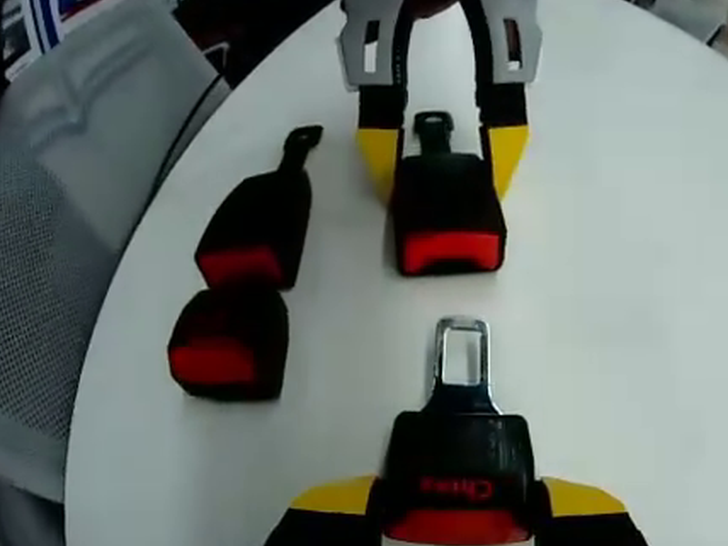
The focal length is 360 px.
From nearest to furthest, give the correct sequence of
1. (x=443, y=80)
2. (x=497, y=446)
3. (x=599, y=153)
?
(x=497, y=446) → (x=599, y=153) → (x=443, y=80)

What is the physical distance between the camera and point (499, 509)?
0.282ft

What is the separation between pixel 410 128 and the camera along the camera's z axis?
0.863 ft

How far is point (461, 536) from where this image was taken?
8.7 centimetres

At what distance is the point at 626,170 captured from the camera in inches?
8.25

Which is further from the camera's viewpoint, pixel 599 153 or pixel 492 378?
pixel 599 153

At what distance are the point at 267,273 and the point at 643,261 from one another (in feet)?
0.67

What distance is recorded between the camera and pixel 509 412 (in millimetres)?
131

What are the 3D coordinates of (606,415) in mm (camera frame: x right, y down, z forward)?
(101, 61, 119)

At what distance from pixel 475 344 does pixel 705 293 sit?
0.15 m

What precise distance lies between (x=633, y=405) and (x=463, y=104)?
0.27 metres

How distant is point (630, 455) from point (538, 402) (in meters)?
0.05

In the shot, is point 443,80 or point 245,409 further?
point 443,80

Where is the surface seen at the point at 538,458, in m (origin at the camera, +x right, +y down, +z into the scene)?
(0.066, 0.073, 0.117)

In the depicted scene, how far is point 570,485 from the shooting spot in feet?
0.25

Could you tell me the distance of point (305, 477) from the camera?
0.13 meters

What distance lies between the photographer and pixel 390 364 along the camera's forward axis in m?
0.15

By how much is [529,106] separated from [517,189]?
0.418ft

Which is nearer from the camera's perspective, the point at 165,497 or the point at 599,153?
the point at 165,497

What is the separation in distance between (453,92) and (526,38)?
0.16 metres

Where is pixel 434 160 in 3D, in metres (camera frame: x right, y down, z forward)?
(0.037, -0.062, 0.190)

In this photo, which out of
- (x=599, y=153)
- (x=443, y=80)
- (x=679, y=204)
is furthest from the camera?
(x=443, y=80)

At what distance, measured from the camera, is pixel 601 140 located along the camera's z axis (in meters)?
0.23
